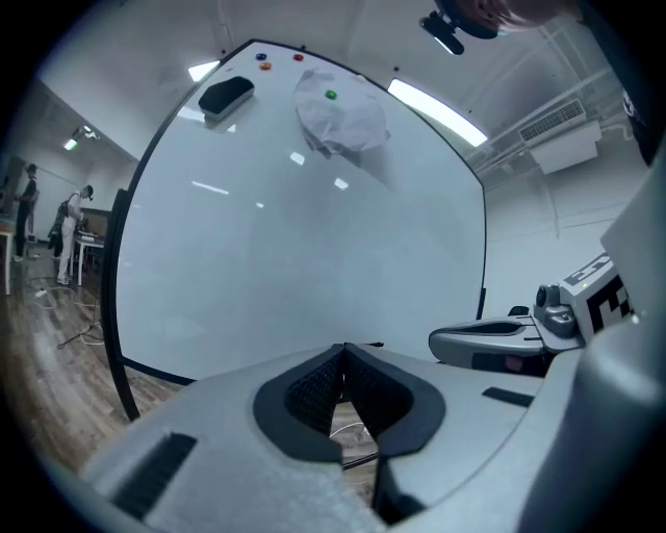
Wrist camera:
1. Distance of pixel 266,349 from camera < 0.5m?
yes
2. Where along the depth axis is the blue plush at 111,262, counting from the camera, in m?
I can't tell, because I don't see any blue plush.
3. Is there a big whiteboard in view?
yes
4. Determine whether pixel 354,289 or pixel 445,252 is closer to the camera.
That's pixel 354,289.
